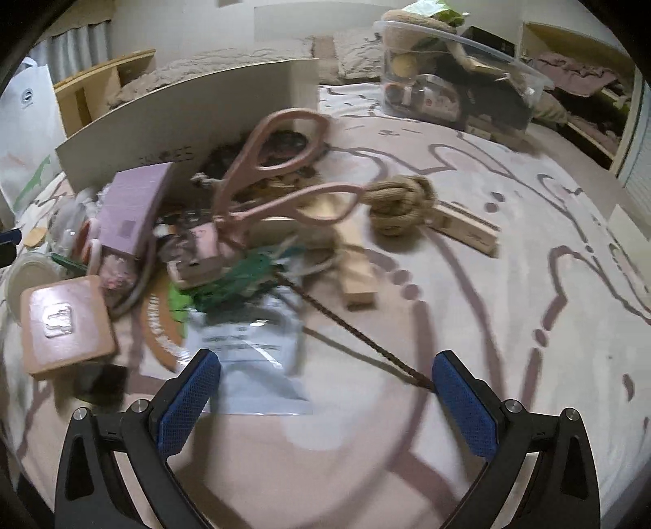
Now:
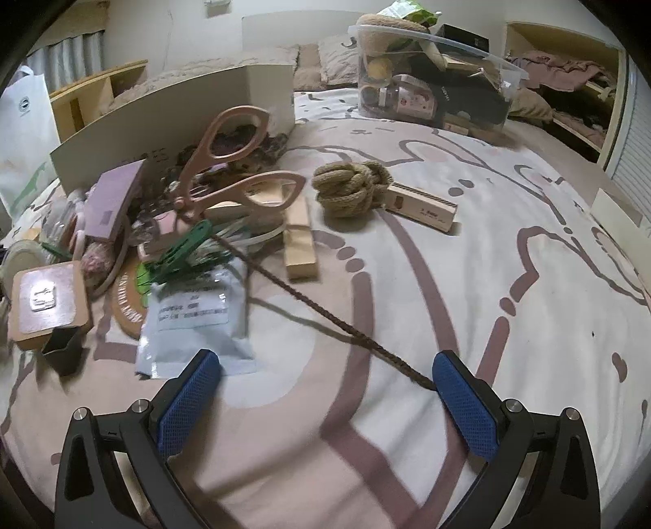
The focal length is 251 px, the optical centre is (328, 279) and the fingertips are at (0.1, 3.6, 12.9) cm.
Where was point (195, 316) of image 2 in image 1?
[243, 349]
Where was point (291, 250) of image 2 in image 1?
[349, 276]
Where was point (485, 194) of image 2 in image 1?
[517, 210]
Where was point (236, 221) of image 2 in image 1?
[286, 239]
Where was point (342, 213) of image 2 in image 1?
[393, 232]
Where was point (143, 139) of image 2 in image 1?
[163, 135]
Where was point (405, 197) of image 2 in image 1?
[453, 219]
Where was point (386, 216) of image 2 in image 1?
[432, 234]
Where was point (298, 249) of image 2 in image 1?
[356, 274]
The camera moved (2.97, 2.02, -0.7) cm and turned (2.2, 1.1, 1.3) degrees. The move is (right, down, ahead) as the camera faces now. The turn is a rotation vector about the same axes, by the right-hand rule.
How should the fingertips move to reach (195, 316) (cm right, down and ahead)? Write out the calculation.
In image 1: (243, 349)
Lens distortion: noticeable, but triangulation still works here
Without the rotation = (243, 349) rotated by (-2.2, -1.1, -1.3) degrees = (238, 362)
Parallax in y = 362 - 316 = 46 px
Pixels from centre = 362 - 279 = 83 px
Depth = (focal length * move down - pixels from centre * move ahead) / parallax = (251 * 2.02 - 83 * (-0.7)) / 46 = (507.02 - (-58.1)) / 46 = 565.12 / 46 = 12.3 cm
Right of the camera ≈ -7.3 cm
Down from the camera ≈ 2.0 cm
Offset = (right, down, depth) - fingertips = (-7.3, 2.0, 12.3) - (0.1, 3.6, 12.9) = (-7.4, -1.6, -0.6) cm
Would closing now pinch that exact spot? no
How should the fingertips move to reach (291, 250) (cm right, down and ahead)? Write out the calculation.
In image 1: (349, 276)
Lens distortion: small
Without the rotation = (349, 276) rotated by (-2.2, -1.1, -1.3) degrees = (344, 285)
Parallax in x = 344 - 291 = 53 px
Pixels from centre = 344 - 328 = 16 px
Depth = (focal length * move right - pixels from centre * move ahead) / parallax = (251 * 2.97 - 16 * (-0.7)) / 53 = (745.47 - (-11.2)) / 53 = 756.67 / 53 = 14.3 cm
Right of the camera = (x - centre x) * depth / focal length = (291 - 328) * 14.3 / 251 = -2.1 cm
Down from the camera = (y - centre y) * depth / focal length = (250 - 279) * 14.3 / 251 = -1.7 cm
Offset = (right, down, depth) - fingertips = (-2.1, -1.7, 14.3) - (0.1, 3.6, 12.9) = (-2.2, -5.3, 1.4) cm
Would closing now pinch that exact spot? no
